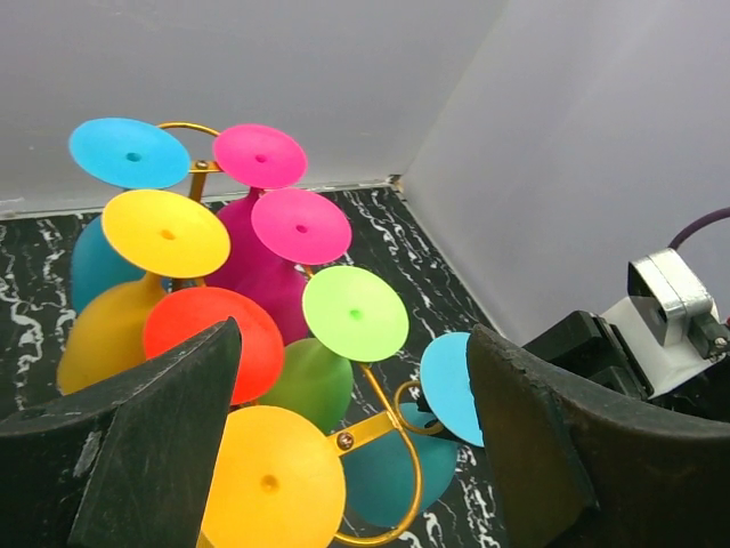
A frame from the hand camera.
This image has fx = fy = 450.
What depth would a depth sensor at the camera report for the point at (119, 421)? Looks like 76 millimeters.
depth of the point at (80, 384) Somewhere near 319 millimeters.
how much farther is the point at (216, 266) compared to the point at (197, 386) I'd say 160 millimeters.
